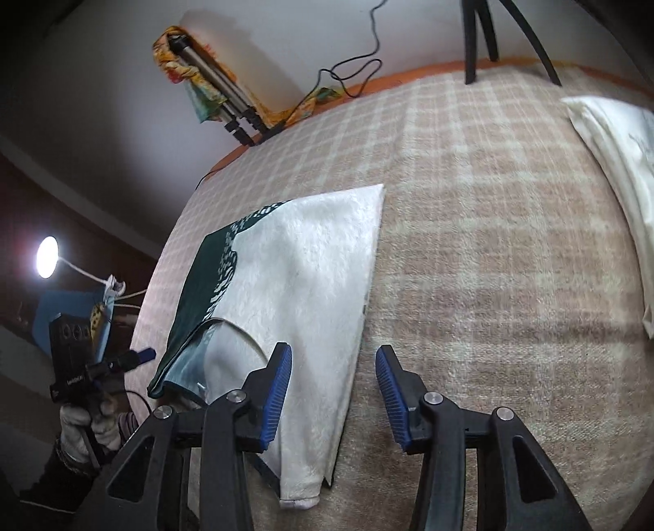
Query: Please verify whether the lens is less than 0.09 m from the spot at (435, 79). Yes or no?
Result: No.
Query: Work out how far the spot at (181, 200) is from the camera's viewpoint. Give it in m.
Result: 0.876
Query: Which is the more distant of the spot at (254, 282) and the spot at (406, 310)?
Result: spot at (254, 282)
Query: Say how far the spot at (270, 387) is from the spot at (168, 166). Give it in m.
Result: 0.902
